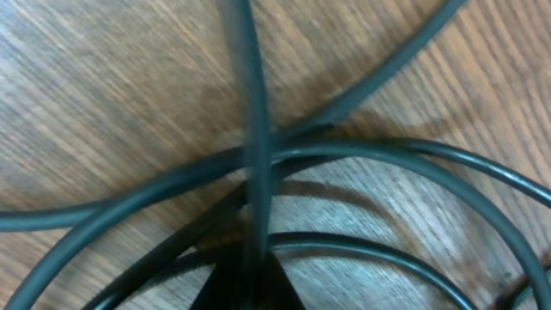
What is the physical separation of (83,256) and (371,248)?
7.1cm

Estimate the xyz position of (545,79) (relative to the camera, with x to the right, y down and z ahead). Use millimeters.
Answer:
(68, -19, 100)

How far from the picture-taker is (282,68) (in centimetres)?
8.2

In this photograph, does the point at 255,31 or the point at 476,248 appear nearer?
the point at 255,31

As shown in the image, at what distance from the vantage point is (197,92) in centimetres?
7.9

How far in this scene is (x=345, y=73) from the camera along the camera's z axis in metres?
0.086

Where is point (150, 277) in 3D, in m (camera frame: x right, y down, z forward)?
(-0.030, 0.029, 0.091)

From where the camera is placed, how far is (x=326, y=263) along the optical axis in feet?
0.346

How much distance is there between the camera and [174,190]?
84 mm

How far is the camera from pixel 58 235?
0.275 ft

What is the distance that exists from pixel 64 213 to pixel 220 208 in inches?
1.32

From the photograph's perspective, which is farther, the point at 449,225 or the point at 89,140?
the point at 449,225

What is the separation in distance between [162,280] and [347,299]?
0.052 m

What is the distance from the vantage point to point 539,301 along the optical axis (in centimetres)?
12.3

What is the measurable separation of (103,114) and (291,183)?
0.045m

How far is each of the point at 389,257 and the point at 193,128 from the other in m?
0.063

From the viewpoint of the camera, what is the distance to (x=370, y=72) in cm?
8.8

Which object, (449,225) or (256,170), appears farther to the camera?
(449,225)

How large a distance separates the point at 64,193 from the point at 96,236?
0.012 m

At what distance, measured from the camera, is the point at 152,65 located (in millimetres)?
75

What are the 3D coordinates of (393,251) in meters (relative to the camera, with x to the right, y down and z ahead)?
(0.031, 0.026, 0.108)
